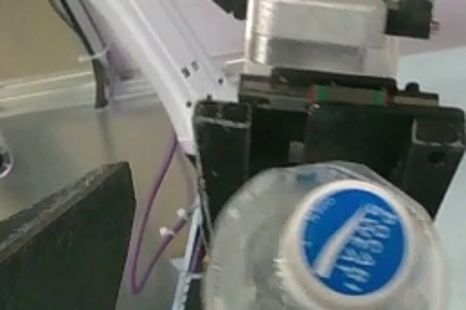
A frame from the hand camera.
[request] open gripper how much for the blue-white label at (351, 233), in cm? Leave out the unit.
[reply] 2.7
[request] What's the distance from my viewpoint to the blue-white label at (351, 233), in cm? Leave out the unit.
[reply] 18.1
